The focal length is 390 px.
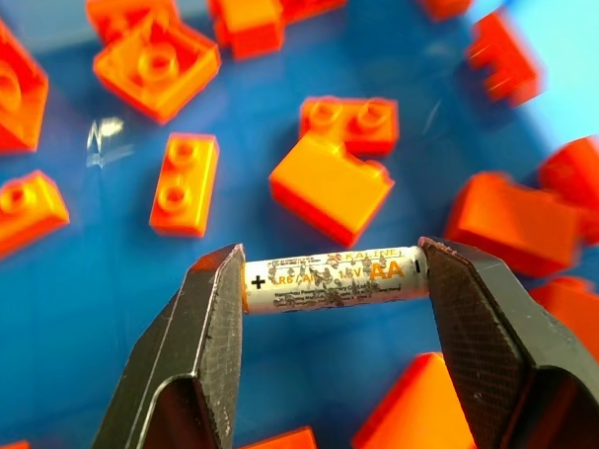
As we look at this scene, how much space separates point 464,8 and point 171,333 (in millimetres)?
164

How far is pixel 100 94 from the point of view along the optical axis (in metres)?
0.143

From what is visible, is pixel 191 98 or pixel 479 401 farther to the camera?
pixel 191 98

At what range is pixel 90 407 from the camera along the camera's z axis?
0.103m

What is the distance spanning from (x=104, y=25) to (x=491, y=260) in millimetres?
150

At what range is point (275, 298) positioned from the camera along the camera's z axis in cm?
10.1

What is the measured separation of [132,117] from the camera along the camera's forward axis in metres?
0.137

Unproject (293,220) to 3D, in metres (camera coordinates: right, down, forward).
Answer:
(-0.002, -0.001, 0.121)

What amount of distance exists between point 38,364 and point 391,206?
114 millimetres

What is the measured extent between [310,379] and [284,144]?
0.076 metres

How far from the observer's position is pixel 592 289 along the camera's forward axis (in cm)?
11.4

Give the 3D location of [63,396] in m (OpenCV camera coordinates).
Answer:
(-0.065, 0.047, 0.104)

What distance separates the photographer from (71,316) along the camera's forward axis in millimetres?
112

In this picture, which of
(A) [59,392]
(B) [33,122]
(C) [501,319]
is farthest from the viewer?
(B) [33,122]

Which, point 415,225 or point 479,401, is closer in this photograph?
point 479,401

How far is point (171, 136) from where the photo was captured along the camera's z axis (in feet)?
0.445

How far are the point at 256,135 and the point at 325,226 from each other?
0.044 m

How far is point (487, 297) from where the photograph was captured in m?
0.070

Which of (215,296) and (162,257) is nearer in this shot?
(215,296)

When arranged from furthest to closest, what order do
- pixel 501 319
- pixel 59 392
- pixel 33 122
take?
pixel 33 122 → pixel 59 392 → pixel 501 319

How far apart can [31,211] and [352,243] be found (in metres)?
0.097

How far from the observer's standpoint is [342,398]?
102 millimetres

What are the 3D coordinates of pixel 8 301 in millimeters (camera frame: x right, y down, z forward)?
(-87, 23, 114)
